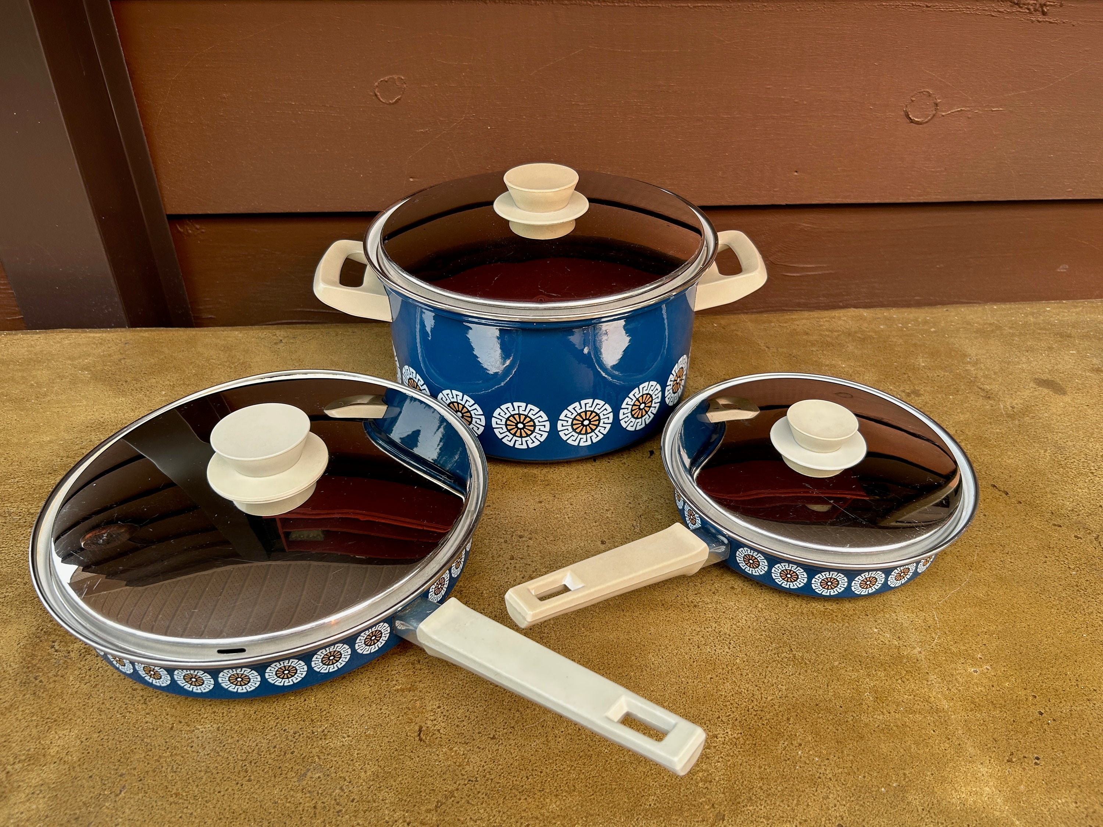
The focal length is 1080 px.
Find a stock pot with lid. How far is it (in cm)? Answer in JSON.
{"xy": [543, 303], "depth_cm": 73.8}
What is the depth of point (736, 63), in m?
0.954
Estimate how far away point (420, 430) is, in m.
0.742
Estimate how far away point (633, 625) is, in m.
0.714
